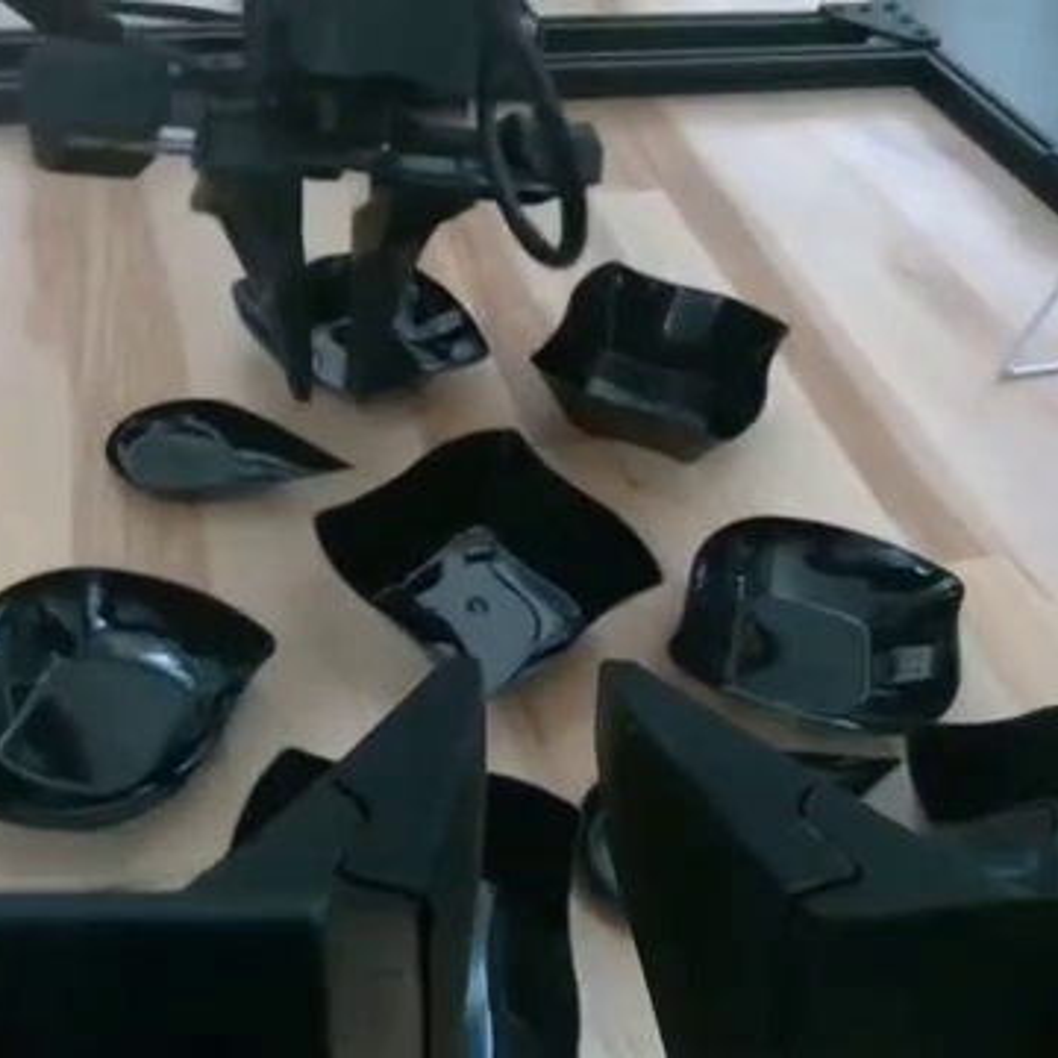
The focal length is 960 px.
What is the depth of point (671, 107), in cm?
56.6
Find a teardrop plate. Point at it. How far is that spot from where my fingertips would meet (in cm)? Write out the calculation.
Where the fingertips would meet: at (544, 696), depth ≈ 10.9 cm
Teardrop plate: at (230, 445), depth ≈ 36.6 cm
Ahead = object depth − fingertip depth = 36.6 − 10.9 = 25.7 cm
Right of the fingertips ≈ -9.5 cm
Down from the fingertips ≈ -5.3 cm
Total distance = √(ahead² + right² + down²) = √(25.7² + (-9.5)² + (-5.3)²) = 27.9 cm
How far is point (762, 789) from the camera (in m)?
0.073
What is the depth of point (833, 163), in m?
0.536
